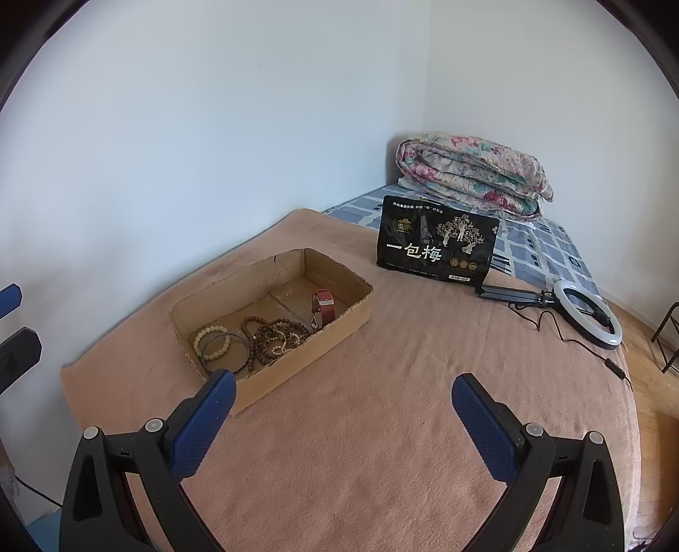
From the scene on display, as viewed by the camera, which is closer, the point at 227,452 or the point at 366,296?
the point at 227,452

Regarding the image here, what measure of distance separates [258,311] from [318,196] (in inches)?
20.58

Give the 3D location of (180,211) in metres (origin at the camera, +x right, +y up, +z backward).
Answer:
(-0.316, 0.166, -0.427)

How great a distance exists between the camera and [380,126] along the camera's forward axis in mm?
943

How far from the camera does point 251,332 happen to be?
1.217 ft

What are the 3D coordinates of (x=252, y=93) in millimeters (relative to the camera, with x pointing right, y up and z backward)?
(-198, 449, -428)

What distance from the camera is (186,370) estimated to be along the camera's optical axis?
310 mm

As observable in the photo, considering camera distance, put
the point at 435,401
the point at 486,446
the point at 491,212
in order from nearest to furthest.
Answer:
the point at 486,446
the point at 435,401
the point at 491,212

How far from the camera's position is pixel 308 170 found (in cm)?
70.6

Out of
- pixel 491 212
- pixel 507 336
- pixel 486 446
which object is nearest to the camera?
pixel 486 446

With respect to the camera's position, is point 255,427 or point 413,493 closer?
point 413,493

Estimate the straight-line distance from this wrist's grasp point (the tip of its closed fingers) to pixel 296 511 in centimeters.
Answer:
19.0

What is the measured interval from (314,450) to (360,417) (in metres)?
0.067

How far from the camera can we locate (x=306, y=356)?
313mm

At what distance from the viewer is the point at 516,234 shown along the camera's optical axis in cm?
84.0

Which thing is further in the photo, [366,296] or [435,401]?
[366,296]

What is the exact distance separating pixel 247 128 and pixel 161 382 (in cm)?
52.8

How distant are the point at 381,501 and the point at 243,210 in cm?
61.3

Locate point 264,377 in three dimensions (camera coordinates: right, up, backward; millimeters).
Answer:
(-84, -90, -266)

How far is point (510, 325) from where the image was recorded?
0.416 m

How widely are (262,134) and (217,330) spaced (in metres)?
0.460

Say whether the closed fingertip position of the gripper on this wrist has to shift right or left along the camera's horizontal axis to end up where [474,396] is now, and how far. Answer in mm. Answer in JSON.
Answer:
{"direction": "right", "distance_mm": 50}

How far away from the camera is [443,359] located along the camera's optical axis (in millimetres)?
354

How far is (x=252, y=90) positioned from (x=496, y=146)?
99.3 cm

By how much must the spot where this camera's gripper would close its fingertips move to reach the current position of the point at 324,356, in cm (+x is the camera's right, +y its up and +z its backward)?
(-2.5, -4.8, -22.2)

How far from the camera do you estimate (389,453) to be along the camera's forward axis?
0.243 metres

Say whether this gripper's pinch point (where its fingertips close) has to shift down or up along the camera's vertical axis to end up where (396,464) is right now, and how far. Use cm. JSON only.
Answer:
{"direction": "down", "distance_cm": 14.4}
